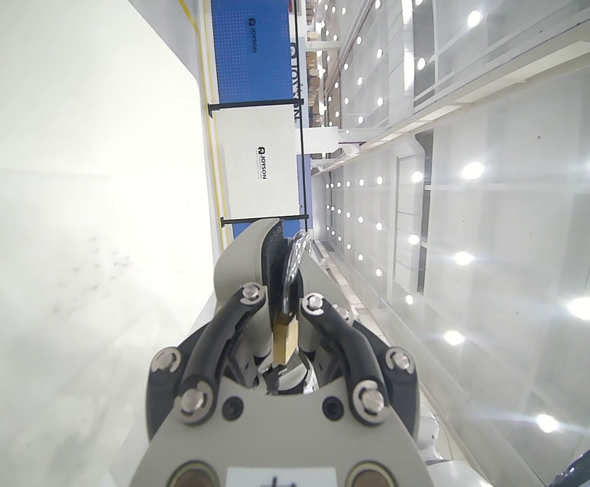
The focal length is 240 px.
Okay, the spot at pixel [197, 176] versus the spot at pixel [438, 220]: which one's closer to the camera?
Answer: spot at pixel [197, 176]
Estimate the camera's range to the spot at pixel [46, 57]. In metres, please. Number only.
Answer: 0.19
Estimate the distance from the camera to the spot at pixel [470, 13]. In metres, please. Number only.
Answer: 5.46
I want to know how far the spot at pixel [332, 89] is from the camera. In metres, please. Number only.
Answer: 10.45
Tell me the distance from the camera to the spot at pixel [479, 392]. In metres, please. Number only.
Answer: 6.68
